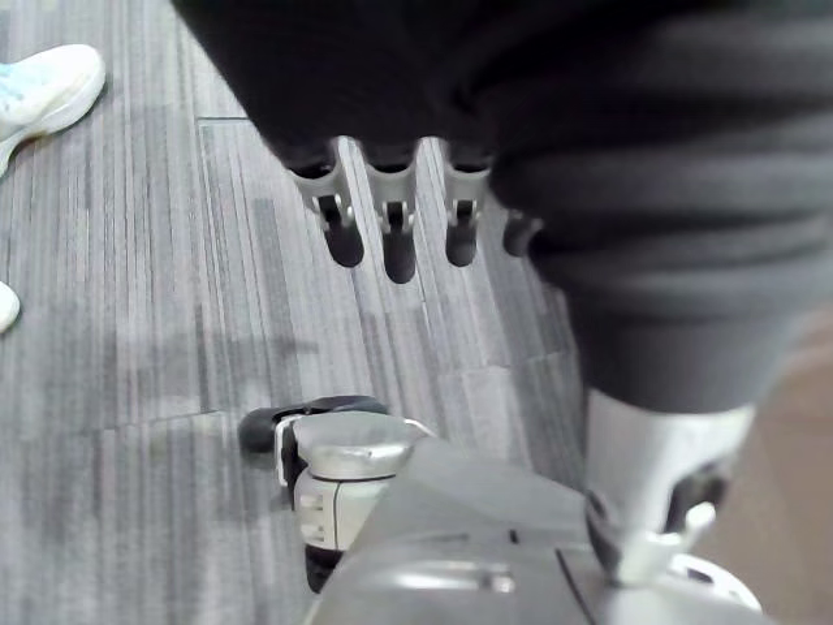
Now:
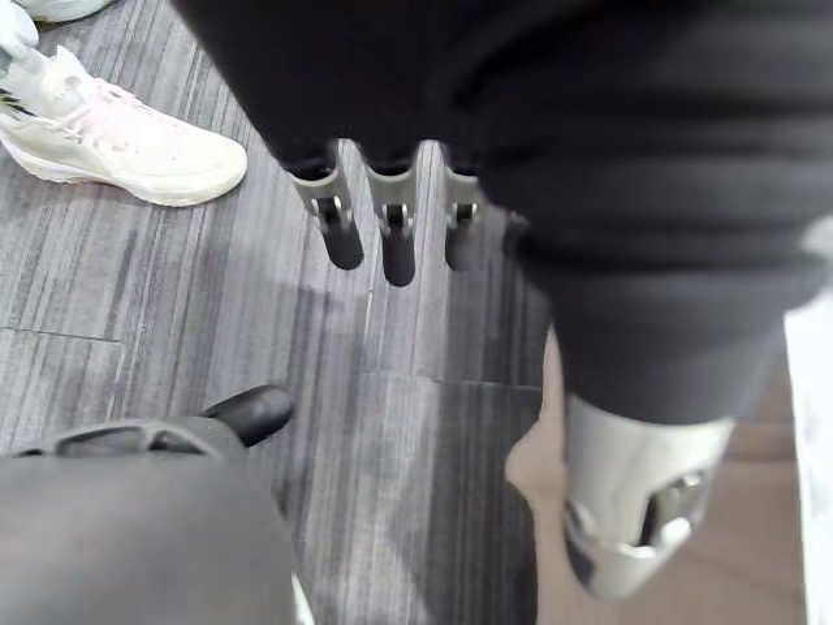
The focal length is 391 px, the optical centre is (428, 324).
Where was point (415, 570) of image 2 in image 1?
hidden
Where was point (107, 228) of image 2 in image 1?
[170, 308]
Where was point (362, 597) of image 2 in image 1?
hidden
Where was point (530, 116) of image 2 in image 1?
on the gripper
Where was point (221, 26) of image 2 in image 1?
on the gripper
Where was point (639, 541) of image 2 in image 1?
on the gripper
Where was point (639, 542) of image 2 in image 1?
on the gripper
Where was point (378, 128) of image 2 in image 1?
on the gripper
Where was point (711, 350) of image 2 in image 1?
on the gripper
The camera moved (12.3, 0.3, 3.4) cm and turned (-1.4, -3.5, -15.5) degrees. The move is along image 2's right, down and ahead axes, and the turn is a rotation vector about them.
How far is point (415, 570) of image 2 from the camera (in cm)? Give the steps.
In image 1: hidden, so can't triangulate
Estimated depth ≈ 51.9 cm
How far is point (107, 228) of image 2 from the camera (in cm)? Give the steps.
In image 1: (170, 308)
Lens distortion: small
Without the rotation = (170, 308) rotated by (1.4, 3.5, 15.5) degrees = (216, 236)
Shift in x = 216 - 107 = 109 px
Pixels from centre = 216 - 428 = -212 px
Depth = (focal length × move right - pixels from centre × move ahead) / shift = (391 × 12.3 - (-212) × 3.4) / 109 = (4809.3 - (-720.8)) / 109 = 5530.1 / 109 = 50.7 cm
